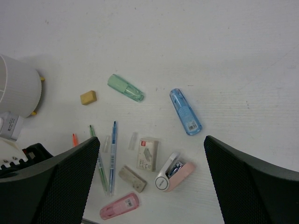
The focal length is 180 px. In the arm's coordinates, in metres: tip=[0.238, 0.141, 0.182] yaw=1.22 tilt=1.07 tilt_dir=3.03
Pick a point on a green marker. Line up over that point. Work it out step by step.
Green marker: pixel (125, 88)
Where the gripper would land: (194, 139)
Gap right in the picture ≈ -0.126 m
Gap up in the picture ≈ 0.098 m
Picture right, in the arm's axes = (cos(yaw), sin(yaw)) = (cos(1.22), sin(1.22)) = (0.344, 0.939)
Picture up, in the arm's axes = (-sin(yaw), cos(yaw)) = (-0.939, 0.344)
Move = gap right × picture right + gap up × picture up = -0.126 × (0.344, 0.939) + 0.098 × (-0.939, 0.344) = (-0.135, -0.085) m
New position = tip + move = (0.238, 0.141) + (-0.135, -0.085) = (0.103, 0.056) m
Length of the move = √((-0.135)² + (-0.085)²) = 0.160 m
Lined up before moving (within 0.02 m)? 0.160 ≥ 0.02, so no
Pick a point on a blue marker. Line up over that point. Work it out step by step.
Blue marker: pixel (185, 111)
Where the gripper would land: (194, 139)
Gap right in the picture ≈ -0.011 m
Gap up in the picture ≈ 0.045 m
Picture right, in the arm's axes = (cos(yaw), sin(yaw)) = (cos(1.22), sin(1.22)) = (0.344, 0.939)
Picture up, in the arm's axes = (-sin(yaw), cos(yaw)) = (-0.939, 0.344)
Move = gap right × picture right + gap up × picture up = -0.011 × (0.344, 0.939) + 0.045 × (-0.939, 0.344) = (-0.046, 0.005) m
New position = tip + move = (0.238, 0.141) + (-0.046, 0.005) = (0.192, 0.146) m
Length of the move = √((-0.046)² + 0.005²) = 0.046 m
Lined up before moving (within 0.02 m)? 0.046 ≥ 0.02, so no
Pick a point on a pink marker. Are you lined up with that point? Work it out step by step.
Pink marker: pixel (120, 205)
Where the gripper would land: (194, 139)
Gap right in the picture ≈ -0.134 m
Gap up in the picture ≈ -0.118 m
Picture right, in the arm's axes = (cos(yaw), sin(yaw)) = (cos(1.22), sin(1.22)) = (0.344, 0.939)
Picture up, in the arm's axes = (-sin(yaw), cos(yaw)) = (-0.939, 0.344)
Move = gap right × picture right + gap up × picture up = -0.134 × (0.344, 0.939) + (-0.118) × (-0.939, 0.344) = (0.065, -0.166) m
New position = tip + move = (0.238, 0.141) + (0.065, -0.166) = (0.303, -0.025) m
Length of the move = √(0.065² + (-0.166)²) = 0.178 m
Lined up (within 0.02 m)? 0.178 ≥ 0.02, so no
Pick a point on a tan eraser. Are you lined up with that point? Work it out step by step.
Tan eraser: pixel (87, 97)
Where the gripper would land: (194, 139)
Gap right in the picture ≈ -0.218 m
Gap up in the picture ≈ 0.089 m
Picture right, in the arm's axes = (cos(yaw), sin(yaw)) = (cos(1.22), sin(1.22)) = (0.344, 0.939)
Picture up, in the arm's axes = (-sin(yaw), cos(yaw)) = (-0.939, 0.344)
Move = gap right × picture right + gap up × picture up = -0.218 × (0.344, 0.939) + 0.089 × (-0.939, 0.344) = (-0.159, -0.174) m
New position = tip + move = (0.238, 0.141) + (-0.159, -0.174) = (0.079, -0.033) m
Length of the move = √((-0.159)² + (-0.174)²) = 0.236 m
Lined up (within 0.02 m)? 0.236 ≥ 0.02, so no
